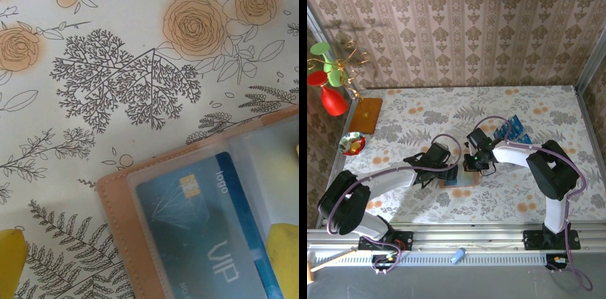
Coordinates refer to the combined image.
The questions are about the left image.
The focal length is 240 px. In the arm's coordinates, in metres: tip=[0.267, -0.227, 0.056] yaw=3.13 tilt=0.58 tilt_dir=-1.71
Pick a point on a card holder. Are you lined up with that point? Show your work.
Card holder: pixel (118, 237)
Spot straight below the gripper: (139, 221)
Error right in the image ≈ -0.011 m
Error up in the image ≈ -0.008 m
Image right, in the arm's axes = (cos(yaw), sin(yaw)) = (cos(3.13), sin(3.13)) = (-1.000, 0.012)
Image up, in the arm's axes = (-sin(yaw), cos(yaw)) = (-0.012, -1.000)
Move = error right × image right + error up × image up = -0.011 × (-1.000, 0.012) + (-0.008) × (-0.012, -1.000) = (0.011, 0.008) m
New position = tip + move = (0.267, -0.227) + (0.011, 0.008) = (0.278, -0.219) m
Distance to move = √(0.011² + 0.008²) = 0.014 m
Lined up (within 0.02 m)? 0.014 < 0.02, so yes
